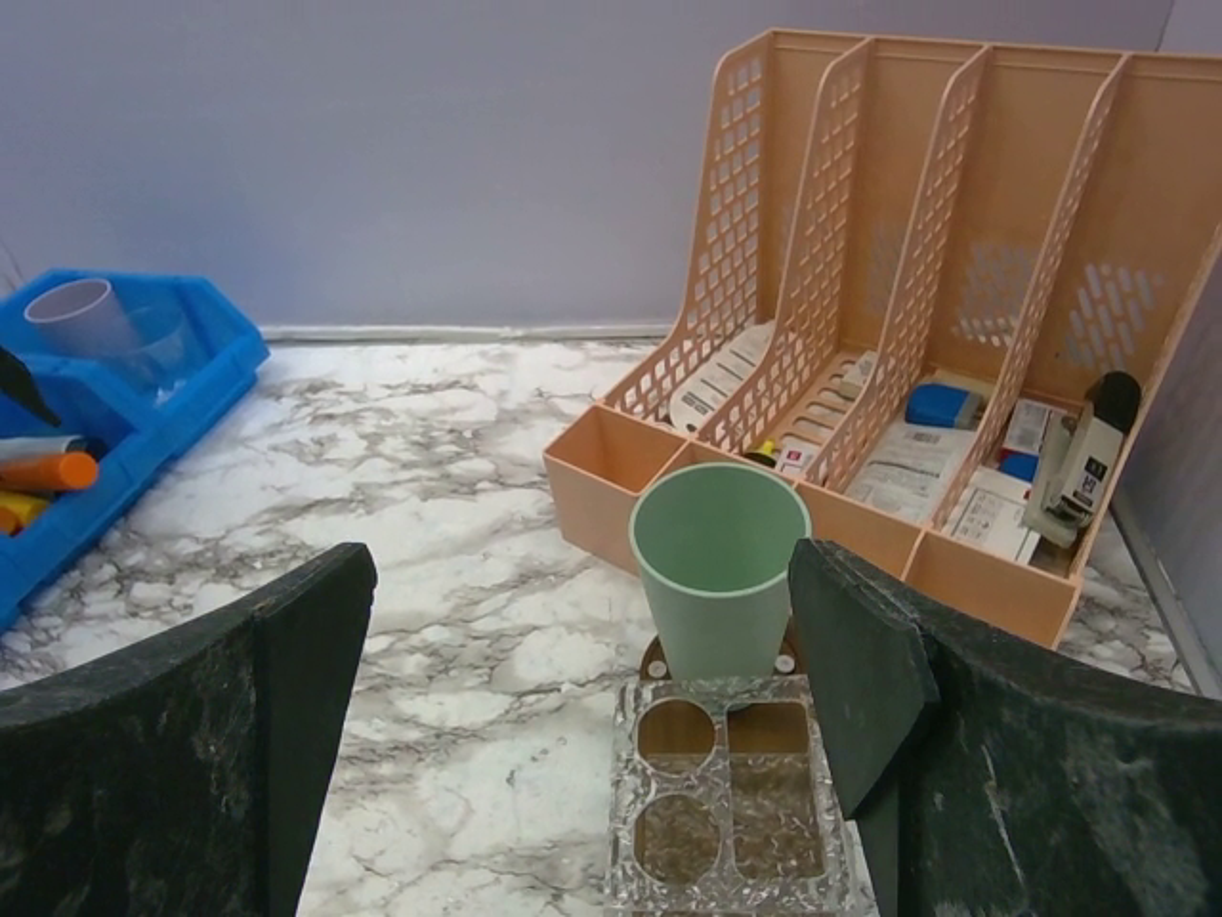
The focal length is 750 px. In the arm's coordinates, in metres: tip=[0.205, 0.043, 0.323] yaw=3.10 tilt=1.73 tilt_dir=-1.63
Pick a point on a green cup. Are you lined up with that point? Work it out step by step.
Green cup: pixel (715, 530)
Going straight down, the gripper lands: below the picture
Gap right in the picture ≈ 0.044 m
Gap up in the picture ≈ 0.187 m
Picture right, in the arm's axes = (cos(yaw), sin(yaw)) = (cos(3.10), sin(3.10)) = (-0.999, 0.042)
Picture up, in the arm's axes = (-sin(yaw), cos(yaw)) = (-0.042, -0.999)
Move = gap right * picture right + gap up * picture up = 0.044 * (-0.999, 0.042) + 0.187 * (-0.042, -0.999) = (-0.052, -0.185) m
New position = tip + move = (0.205, 0.043) + (-0.052, -0.185) = (0.153, -0.142) m
Distance to move = sqrt((-0.052)^2 + (-0.185)^2) = 0.192 m
Lined up (within 0.02 m)? 0.192 >= 0.02, so no
